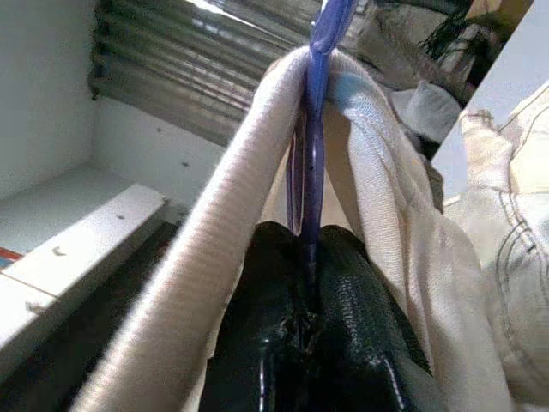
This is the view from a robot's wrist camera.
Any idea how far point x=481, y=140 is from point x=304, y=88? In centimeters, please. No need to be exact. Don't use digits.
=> Thirty-eight centimetres
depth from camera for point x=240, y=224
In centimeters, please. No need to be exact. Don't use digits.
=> Seven centimetres
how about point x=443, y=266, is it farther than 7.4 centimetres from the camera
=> Yes
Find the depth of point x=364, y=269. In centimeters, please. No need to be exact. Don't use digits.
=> Seven centimetres
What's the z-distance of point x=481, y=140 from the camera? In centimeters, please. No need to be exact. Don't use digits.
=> Thirty-eight centimetres
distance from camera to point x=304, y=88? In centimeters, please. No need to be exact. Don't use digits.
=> Eight centimetres
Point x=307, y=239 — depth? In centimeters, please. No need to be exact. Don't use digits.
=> Eight centimetres
